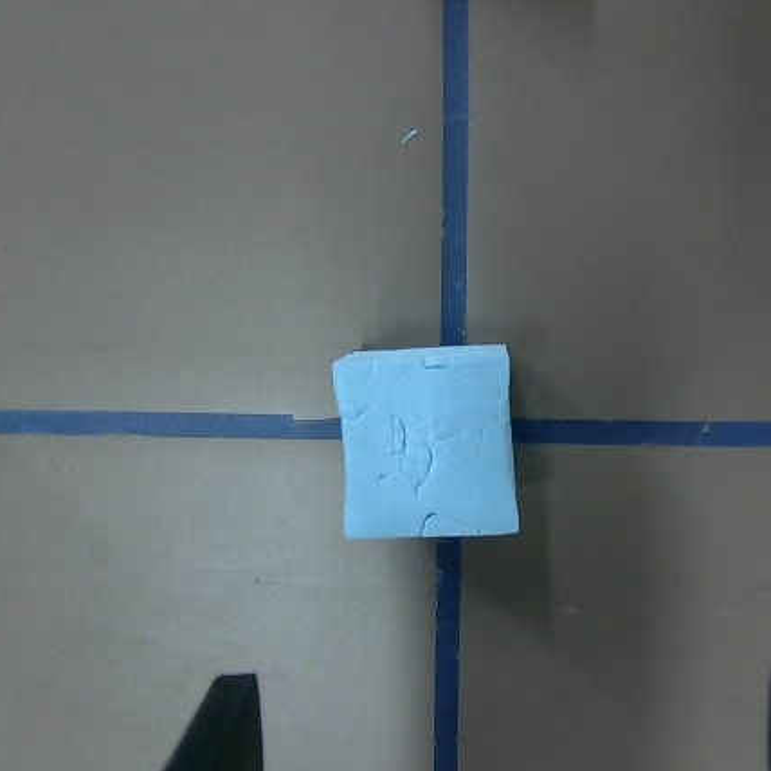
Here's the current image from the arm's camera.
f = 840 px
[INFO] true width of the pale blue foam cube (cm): 5.4
